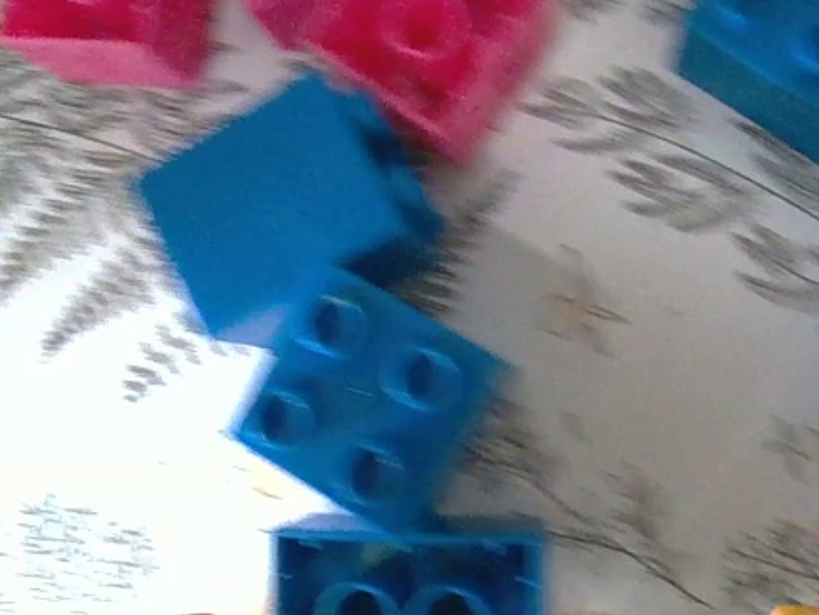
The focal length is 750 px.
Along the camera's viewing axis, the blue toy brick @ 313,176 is 5 inches out.
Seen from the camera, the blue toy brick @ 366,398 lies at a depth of 4 inches.
